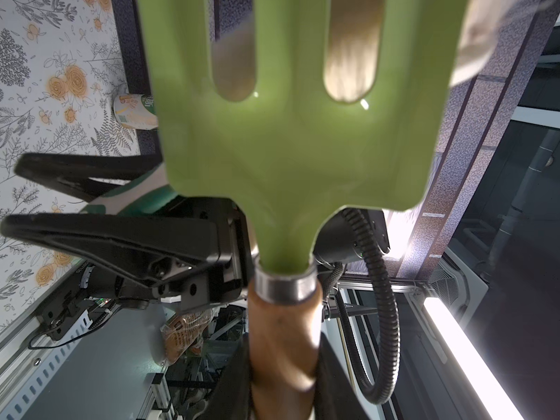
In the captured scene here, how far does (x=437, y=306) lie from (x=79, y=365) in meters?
0.919

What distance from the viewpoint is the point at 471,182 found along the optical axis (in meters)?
0.674

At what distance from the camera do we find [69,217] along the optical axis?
105 mm

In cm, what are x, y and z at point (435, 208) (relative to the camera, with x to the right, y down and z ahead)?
(47.0, -0.4, 71.3)

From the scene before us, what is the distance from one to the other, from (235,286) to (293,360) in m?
0.081

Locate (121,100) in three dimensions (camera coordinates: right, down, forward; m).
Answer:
(-0.317, -0.205, 0.470)

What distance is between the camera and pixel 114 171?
123 mm

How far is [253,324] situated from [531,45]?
0.833 metres

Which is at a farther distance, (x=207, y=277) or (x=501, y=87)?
(x=501, y=87)

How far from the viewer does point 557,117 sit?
1.348 meters

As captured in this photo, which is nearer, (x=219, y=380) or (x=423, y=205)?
(x=219, y=380)

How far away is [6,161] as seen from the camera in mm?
296

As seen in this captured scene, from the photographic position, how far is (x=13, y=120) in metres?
0.300

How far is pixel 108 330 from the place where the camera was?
51.3 cm

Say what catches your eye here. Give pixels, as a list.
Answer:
- hand trowel (297, 152)

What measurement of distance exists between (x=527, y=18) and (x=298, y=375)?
2.689ft

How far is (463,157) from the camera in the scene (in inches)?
25.26

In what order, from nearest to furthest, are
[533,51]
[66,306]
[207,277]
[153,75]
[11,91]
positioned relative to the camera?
[153,75] → [207,277] → [11,91] → [66,306] → [533,51]
